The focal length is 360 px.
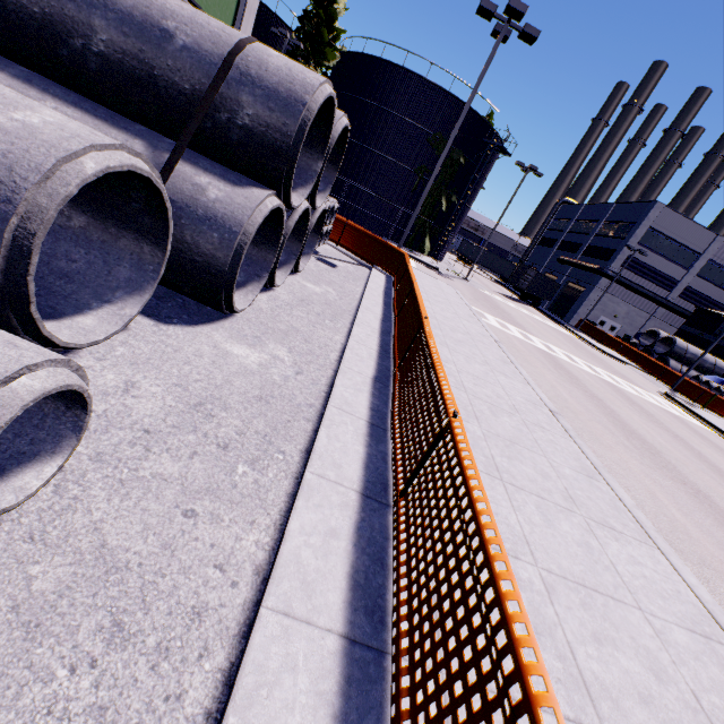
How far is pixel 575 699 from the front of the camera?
8.46ft

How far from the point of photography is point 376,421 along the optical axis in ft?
15.3

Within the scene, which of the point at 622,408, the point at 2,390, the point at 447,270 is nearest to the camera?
the point at 2,390

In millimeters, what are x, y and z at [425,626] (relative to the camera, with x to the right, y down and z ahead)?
(453, 1871, 2564)

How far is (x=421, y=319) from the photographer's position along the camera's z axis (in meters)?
5.94

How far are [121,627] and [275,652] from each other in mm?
842

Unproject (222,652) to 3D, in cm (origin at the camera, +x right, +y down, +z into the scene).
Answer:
(-79, 165, 206)

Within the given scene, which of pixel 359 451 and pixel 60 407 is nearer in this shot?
pixel 60 407

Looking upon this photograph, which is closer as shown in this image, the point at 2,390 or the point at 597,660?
the point at 2,390

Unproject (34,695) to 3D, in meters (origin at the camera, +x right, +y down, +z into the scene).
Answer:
(-1.48, 1.50, 1.63)

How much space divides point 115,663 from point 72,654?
0.68 feet

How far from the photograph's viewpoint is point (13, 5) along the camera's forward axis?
15.7 ft

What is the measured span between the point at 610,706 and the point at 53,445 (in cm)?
440

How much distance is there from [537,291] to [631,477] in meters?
39.3

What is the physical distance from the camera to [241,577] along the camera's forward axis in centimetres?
245

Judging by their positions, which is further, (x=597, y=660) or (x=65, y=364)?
(x=597, y=660)

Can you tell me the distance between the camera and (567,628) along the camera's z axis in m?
3.10

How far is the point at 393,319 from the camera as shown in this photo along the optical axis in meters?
9.41

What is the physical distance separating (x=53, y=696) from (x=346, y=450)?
2.62 meters

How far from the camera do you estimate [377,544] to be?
299 cm

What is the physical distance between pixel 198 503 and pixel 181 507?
0.40 ft

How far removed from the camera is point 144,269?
14.4 ft

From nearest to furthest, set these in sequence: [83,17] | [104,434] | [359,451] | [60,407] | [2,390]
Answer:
[2,390] → [60,407] → [104,434] → [359,451] → [83,17]
